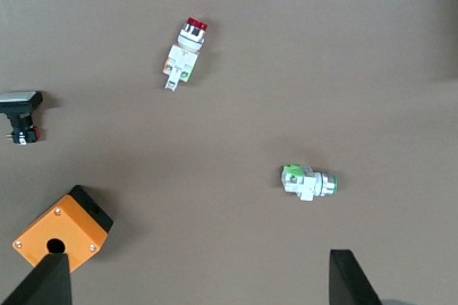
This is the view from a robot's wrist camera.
- the orange box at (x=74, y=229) range from camera: 50 centimeters
- required lateral move for the orange box: left
